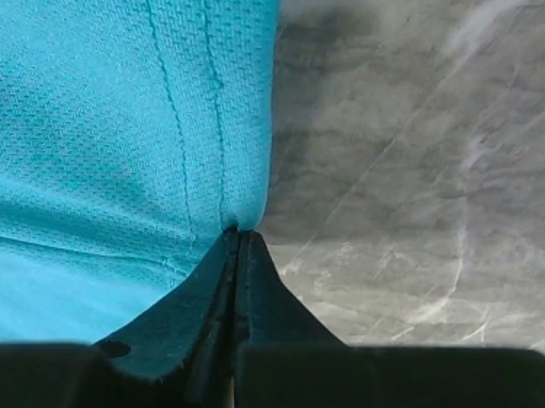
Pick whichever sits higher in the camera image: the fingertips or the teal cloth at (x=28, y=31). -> The teal cloth at (x=28, y=31)
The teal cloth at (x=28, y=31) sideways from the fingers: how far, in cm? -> Left 3.9 centimetres
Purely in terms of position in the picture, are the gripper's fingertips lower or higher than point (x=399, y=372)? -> Higher
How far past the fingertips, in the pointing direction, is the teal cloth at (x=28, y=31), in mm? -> 8 millimetres
